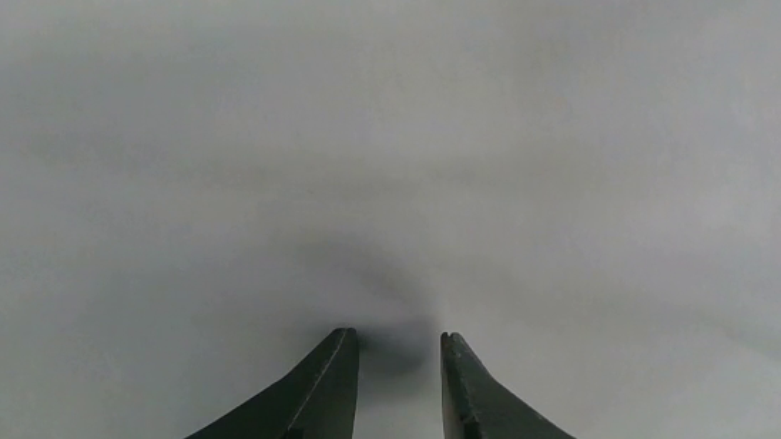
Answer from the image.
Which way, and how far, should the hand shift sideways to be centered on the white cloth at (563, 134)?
right by 4.7 cm
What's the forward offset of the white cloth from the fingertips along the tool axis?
4.7 cm
